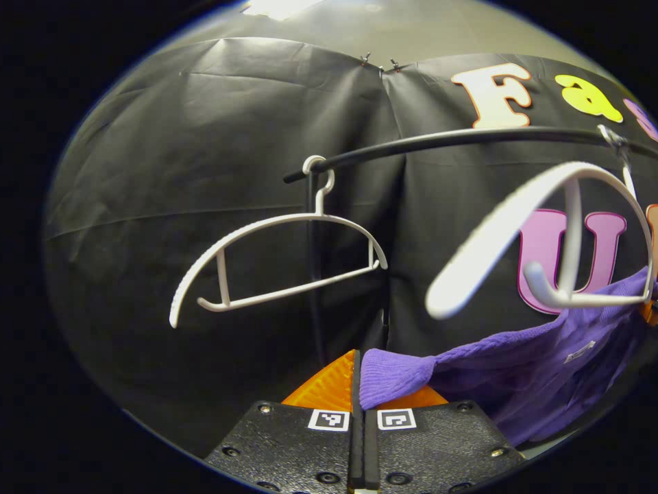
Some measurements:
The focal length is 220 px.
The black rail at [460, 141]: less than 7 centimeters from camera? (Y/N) N
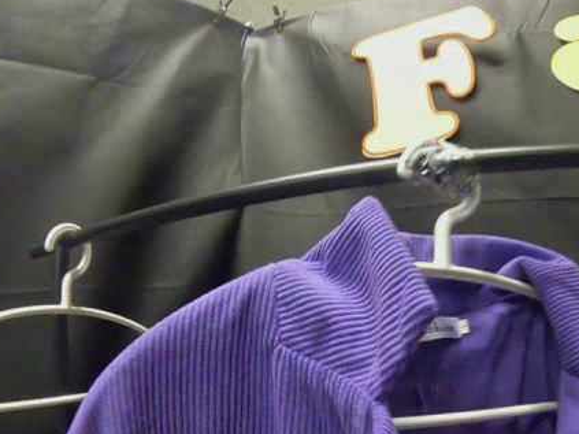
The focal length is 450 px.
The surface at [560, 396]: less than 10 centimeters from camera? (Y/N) N
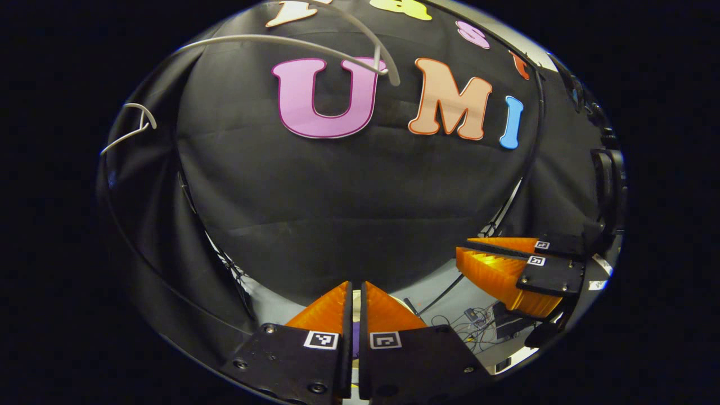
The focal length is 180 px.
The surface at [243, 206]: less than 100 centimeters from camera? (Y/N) Y
